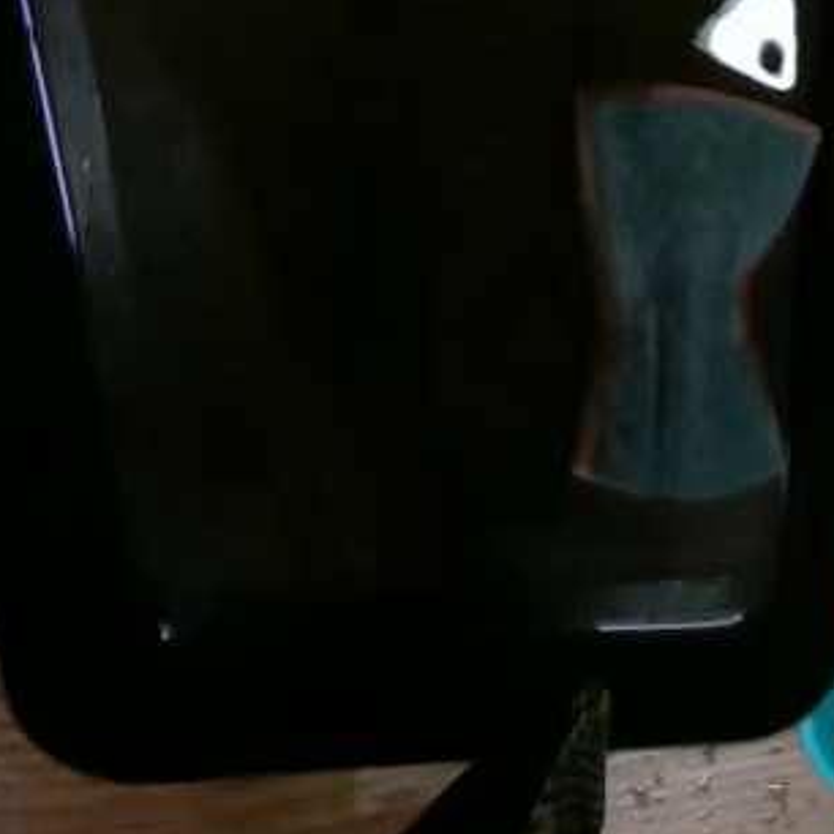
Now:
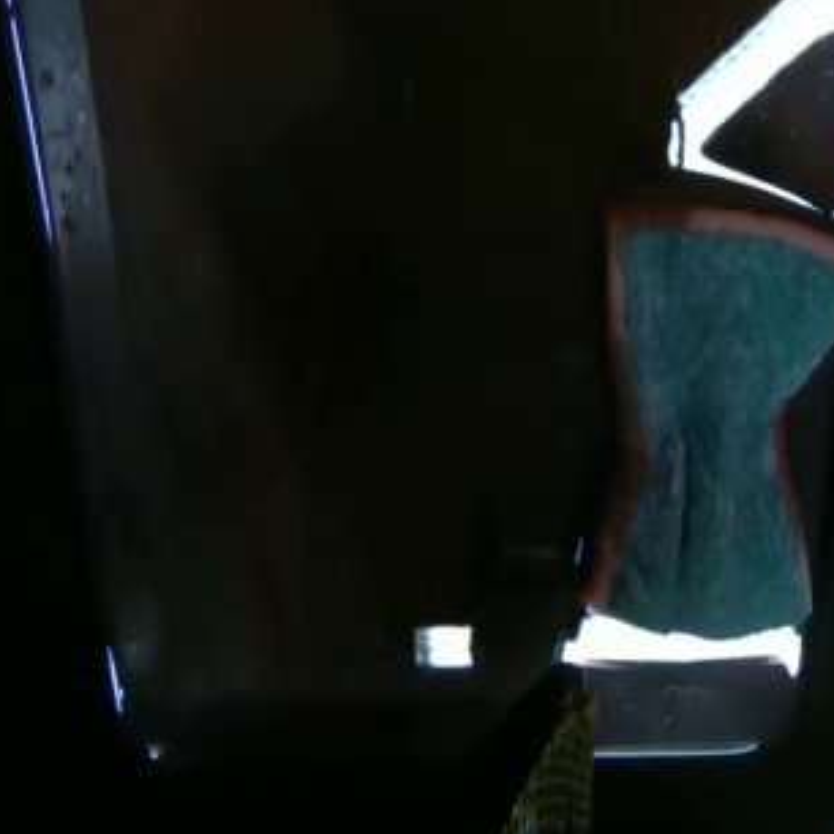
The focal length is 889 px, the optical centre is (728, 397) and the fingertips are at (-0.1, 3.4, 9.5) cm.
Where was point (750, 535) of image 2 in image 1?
[721, 396]
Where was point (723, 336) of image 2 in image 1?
[686, 198]
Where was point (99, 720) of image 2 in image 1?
[120, 603]
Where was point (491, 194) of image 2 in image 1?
[468, 79]
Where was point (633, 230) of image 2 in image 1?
[600, 100]
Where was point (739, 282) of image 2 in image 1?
[699, 147]
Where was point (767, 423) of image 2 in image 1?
[732, 287]
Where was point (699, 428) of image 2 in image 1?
[668, 290]
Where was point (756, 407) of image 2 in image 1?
[721, 268]
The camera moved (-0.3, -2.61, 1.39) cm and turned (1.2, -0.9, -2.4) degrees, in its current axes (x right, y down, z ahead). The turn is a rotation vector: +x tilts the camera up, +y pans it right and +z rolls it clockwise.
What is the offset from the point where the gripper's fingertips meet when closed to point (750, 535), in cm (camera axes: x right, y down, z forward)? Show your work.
Match in image 1: (721, 396)
Lens distortion: small
Corrected for the turn = (721, 396) rotated by (-1.2, 0.9, 2.4) degrees = (735, 415)
Disparity in y = 415 - 535 = -120 px
Pixels from centre = 415 - 397 = 18 px
Depth = (focal length × move down - pixels from centre × move ahead) / disparity = (889 × (-2.61) - 18 × 1.39) / (-120) = (-2320.29 - 25.02) / (-120) = -2345.31 / (-120) = 19.5 cm
Right of the camera = (x - centre x) × depth / focal length = (750 - 728) × 19.5 / 889 = 0.5 cm
Down from the camera = (y - centre y) × depth / focal length = (535 - 397) × 19.5 / 889 = 3.0 cm
From the fingertips = (right, down, depth) - fingertips = (0.5, 3.0, 19.5) - (-0.1, 3.4, 9.5) = (0.6, -0.4, 10.0) cm
If I closed now, would that point be between the fingertips? no
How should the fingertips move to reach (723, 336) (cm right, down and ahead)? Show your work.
Match in image 1: (686, 198)
Lens distortion: small
Corrected for the turn = (686, 198) rotated by (-1.2, 0.9, 2.4) degrees = (708, 216)
Disparity in y = 216 - 336 = -120 px
Pixels from centre = 216 - 397 = -181 px
Depth = (focal length × move down - pixels from centre × move ahead) / disparity = (889 × (-2.61) - (-181) × 1.39) / (-120) = (-2320.29 - (-251.59)) / (-120) = -2068.7 / (-120) = 17.2 cm
Right of the camera = (x - centre x) × depth / focal length = (723 - 728) × 17.2 / 889 = -0.1 cm
Down from the camera = (y - centre y) × depth / focal length = (336 - 397) × 17.2 / 889 = -1.2 cm
From the fingertips = (right, down, depth) - fingertips = (-0.1, -1.2, 17.2) - (-0.1, 3.4, 9.5) = (0.0, -4.6, 7.7) cm
If I closed now, would that point be between the fingertips? no
